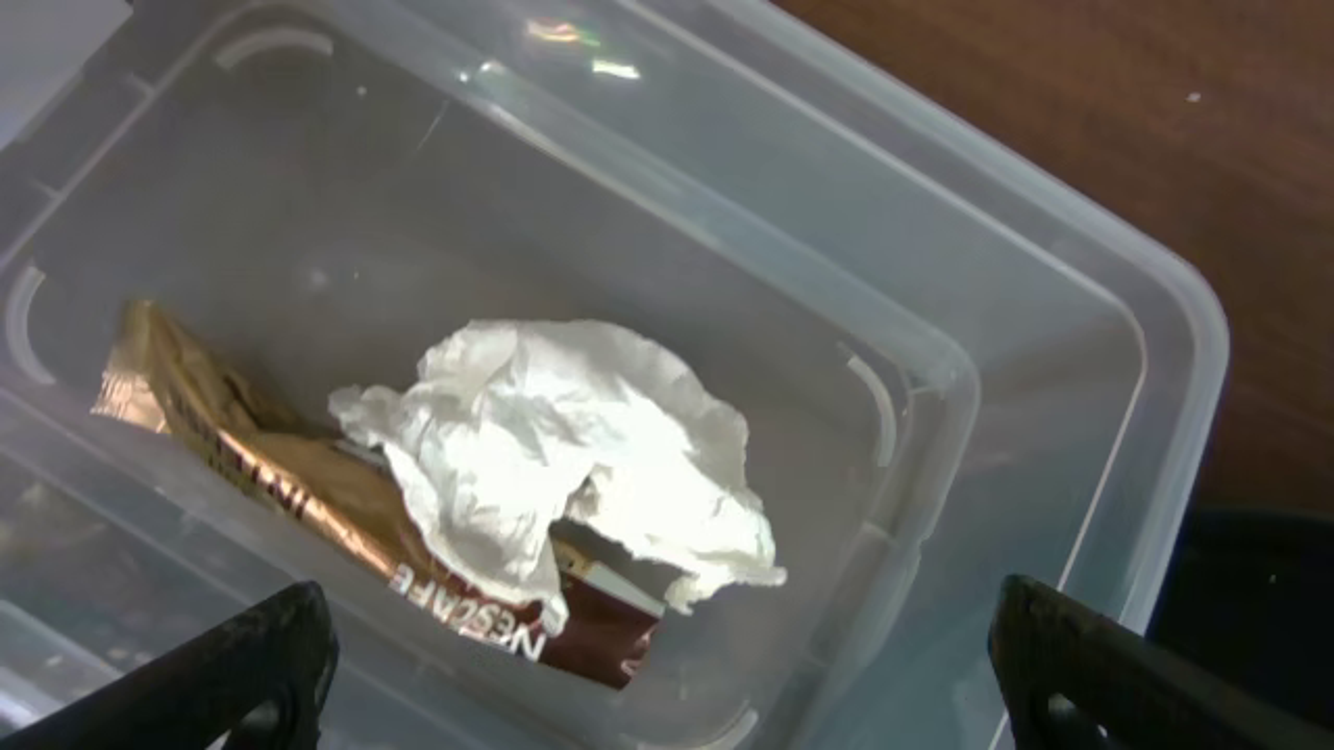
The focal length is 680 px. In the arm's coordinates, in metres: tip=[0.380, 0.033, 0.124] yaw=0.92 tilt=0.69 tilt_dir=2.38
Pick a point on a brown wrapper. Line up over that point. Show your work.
Brown wrapper: at (174, 392)
Going straight down, the gripper lands at: (632, 572)
Error right in the picture ≈ -0.128 m
Error up in the picture ≈ 0.048 m
Picture right, in the arm's axes = (cos(yaw), sin(yaw)) = (cos(0.92), sin(0.92)) = (0.606, 0.796)
Picture up, in the arm's axes = (-sin(yaw), cos(yaw)) = (-0.796, 0.606)
Move = error right * picture right + error up * picture up = -0.128 * (0.606, 0.796) + 0.048 * (-0.796, 0.606) = (-0.116, -0.073) m
Goal = tip + move = (0.380, 0.033) + (-0.116, -0.073) = (0.264, -0.040) m
Distance to move = sqrt((-0.116)^2 + (-0.073)^2) = 0.137 m
Lined up already (within 0.02 m)? 0.137 >= 0.02, so no
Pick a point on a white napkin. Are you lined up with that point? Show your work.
White napkin: at (553, 423)
Going straight down, the gripper lands at: (632, 572)
Error right in the picture ≈ -0.021 m
Error up in the picture ≈ 0.038 m
Picture right, in the arm's axes = (cos(yaw), sin(yaw)) = (cos(0.92), sin(0.92)) = (0.606, 0.796)
Picture up, in the arm's axes = (-sin(yaw), cos(yaw)) = (-0.796, 0.606)
Move = error right * picture right + error up * picture up = -0.021 * (0.606, 0.796) + 0.038 * (-0.796, 0.606) = (-0.043, 0.006) m
Goal = tip + move = (0.380, 0.033) + (-0.043, 0.006) = (0.337, 0.039) m
Distance to move = sqrt((-0.043)^2 + 0.006^2) = 0.043 m
Lined up (within 0.02 m)? 0.043 >= 0.02, so no
